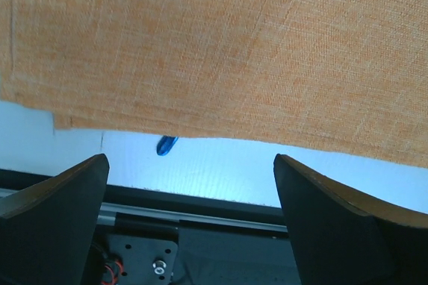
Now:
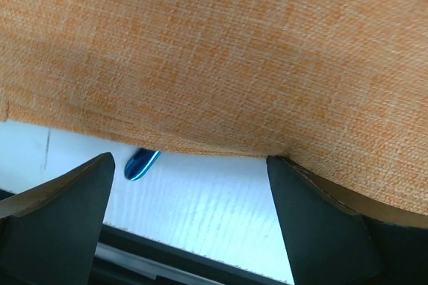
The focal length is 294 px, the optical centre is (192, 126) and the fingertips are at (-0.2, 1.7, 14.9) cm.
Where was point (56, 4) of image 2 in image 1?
[109, 53]
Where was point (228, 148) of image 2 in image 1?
[221, 129]
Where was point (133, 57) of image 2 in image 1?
[161, 81]
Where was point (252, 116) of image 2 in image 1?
[233, 108]
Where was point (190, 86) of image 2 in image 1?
[196, 95]
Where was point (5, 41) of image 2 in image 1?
[78, 79]
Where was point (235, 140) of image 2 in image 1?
[225, 123]
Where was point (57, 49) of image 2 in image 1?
[111, 81]
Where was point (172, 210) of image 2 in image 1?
[189, 171]
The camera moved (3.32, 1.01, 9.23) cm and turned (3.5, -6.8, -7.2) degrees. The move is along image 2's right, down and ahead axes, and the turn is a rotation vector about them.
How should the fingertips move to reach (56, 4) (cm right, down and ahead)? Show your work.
In image 1: (109, 53)
Lens distortion: small
Without the rotation = (109, 53) rotated by (-3.5, 6.8, 7.2) degrees = (155, 66)
Disparity in x = 155 - 56 = 99 px
Pixels from centre = 155 - 192 = -37 px
Depth = (focal length × move right - pixels from centre × move ahead) / disparity = (294 × 3.32 - (-37) × 9.23) / 99 = (976.08 - (-341.51)) / 99 = 1317.59 / 99 = 13.3 cm
Right of the camera ≈ -6.3 cm
Down from the camera ≈ -5.6 cm
From the fingertips = (right, down, depth) - fingertips = (-6.3, -5.6, 13.3) - (-0.2, 1.7, 14.9) = (-6.1, -7.3, -1.6) cm
Between the fingers? no
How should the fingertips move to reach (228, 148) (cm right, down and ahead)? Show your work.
In image 1: (221, 129)
Lens distortion: small
Without the rotation = (221, 129) rotated by (-3.5, 6.8, 7.2) degrees = (255, 153)
Disparity in x = 255 - 228 = 27 px
Pixels from centre = 255 - 192 = 63 px
Depth = (focal length × move right - pixels from centre × move ahead) / disparity = (294 × 3.32 - 63 × 9.23) / 27 = (976.08 - 581.49) / 27 = 394.59 / 27 = 14.6 cm
Right of the camera = (x - centre x) × depth / focal length = (228 - 192) × 14.6 / 294 = 1.8 cm
Down from the camera = (y - centre y) × depth / focal length = (148 - 126) × 14.6 / 294 = 1.1 cm
From the fingertips = (right, down, depth) - fingertips = (1.8, 1.1, 14.6) - (-0.2, 1.7, 14.9) = (2.0, -0.6, -0.3) cm
Between the fingers? yes
